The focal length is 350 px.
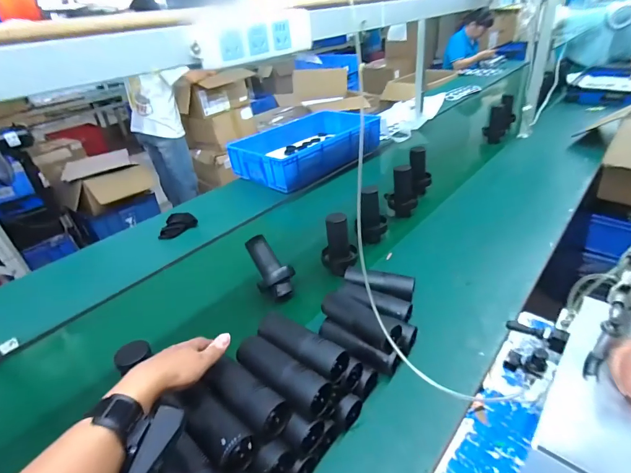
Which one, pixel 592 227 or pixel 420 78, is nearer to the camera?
pixel 592 227

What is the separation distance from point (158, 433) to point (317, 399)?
0.715 ft

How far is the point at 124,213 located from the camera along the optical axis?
2.406 metres

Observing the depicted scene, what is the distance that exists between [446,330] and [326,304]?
0.299 metres

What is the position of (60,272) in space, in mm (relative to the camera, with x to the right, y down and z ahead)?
(-807, 114, 1097)

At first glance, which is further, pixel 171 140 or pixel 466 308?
pixel 171 140

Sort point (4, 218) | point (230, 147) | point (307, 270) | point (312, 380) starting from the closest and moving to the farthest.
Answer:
point (312, 380) → point (307, 270) → point (230, 147) → point (4, 218)

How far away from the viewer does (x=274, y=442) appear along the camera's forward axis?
0.478 m

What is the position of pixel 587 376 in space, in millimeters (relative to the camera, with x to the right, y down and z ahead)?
(383, 197, 488)

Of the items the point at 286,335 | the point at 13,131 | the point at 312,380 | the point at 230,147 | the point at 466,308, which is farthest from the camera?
the point at 13,131

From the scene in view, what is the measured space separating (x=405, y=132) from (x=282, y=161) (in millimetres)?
804

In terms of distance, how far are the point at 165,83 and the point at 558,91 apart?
2.524 m

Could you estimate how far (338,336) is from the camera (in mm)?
691

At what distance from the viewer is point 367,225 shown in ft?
3.335

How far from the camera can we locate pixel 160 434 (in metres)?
0.361

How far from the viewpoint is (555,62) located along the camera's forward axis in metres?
1.546

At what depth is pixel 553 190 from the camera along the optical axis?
136.6 centimetres

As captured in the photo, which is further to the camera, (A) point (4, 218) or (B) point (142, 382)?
(A) point (4, 218)

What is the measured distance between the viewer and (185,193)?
2.653 metres

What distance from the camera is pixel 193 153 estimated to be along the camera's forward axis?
2518 millimetres

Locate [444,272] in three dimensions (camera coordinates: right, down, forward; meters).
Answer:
(0.331, 0.091, 0.891)

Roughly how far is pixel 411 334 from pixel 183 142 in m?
2.260

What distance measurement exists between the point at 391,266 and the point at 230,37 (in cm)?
69.7
